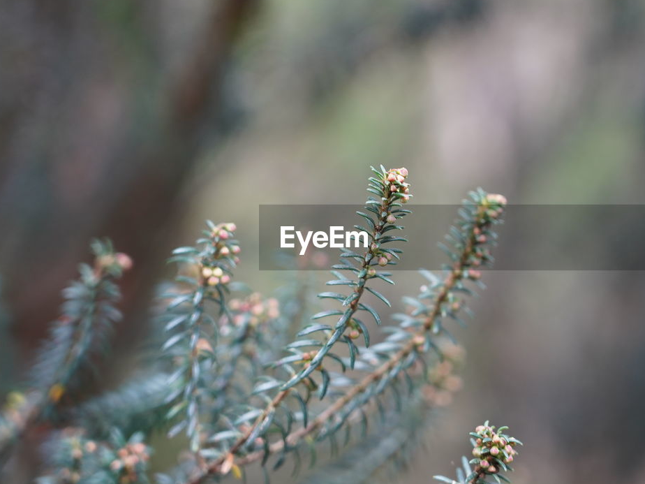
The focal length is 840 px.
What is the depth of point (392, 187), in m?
0.21
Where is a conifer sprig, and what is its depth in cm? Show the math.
Pixel: (197, 322)
Edge pixels: (191, 448), (213, 223)
Size in pixels = √((213 − 191)² + (448 − 223)²) = 226 px
Physical size ≈ 6.7 cm
Distance = focal length × physical size ÷ size in pixels = 840 × 6.7 ÷ 226 = 24.9 cm
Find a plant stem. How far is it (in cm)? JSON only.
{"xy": [327, 411], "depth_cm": 26.0}
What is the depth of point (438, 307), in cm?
26.0
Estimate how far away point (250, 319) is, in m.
0.27
